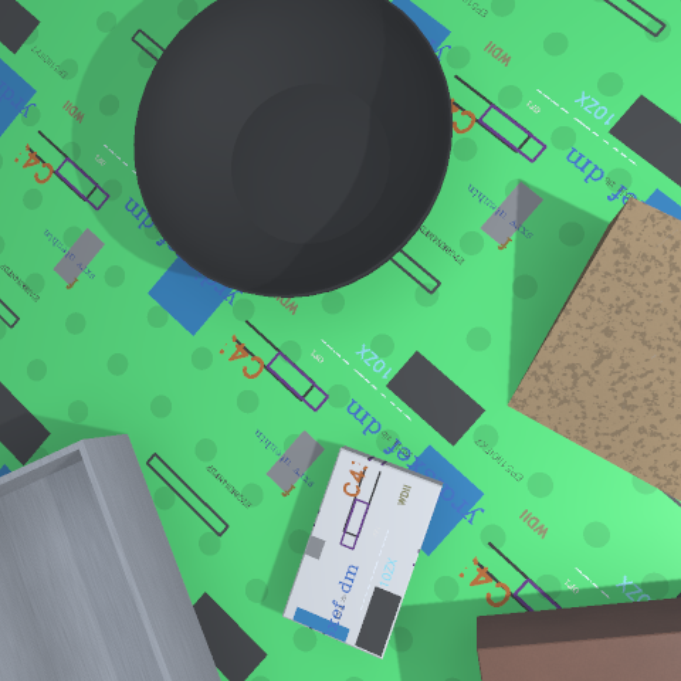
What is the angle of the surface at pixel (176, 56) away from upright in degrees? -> 12 deg.
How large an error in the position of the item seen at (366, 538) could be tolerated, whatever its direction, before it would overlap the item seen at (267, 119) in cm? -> 7.4 centimeters.
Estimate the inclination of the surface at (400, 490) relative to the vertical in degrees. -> 90 deg.
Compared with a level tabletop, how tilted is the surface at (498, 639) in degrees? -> 90 deg.
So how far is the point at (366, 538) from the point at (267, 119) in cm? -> 21.3 centimeters.
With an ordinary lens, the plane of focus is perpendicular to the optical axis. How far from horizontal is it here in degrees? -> 12 deg.
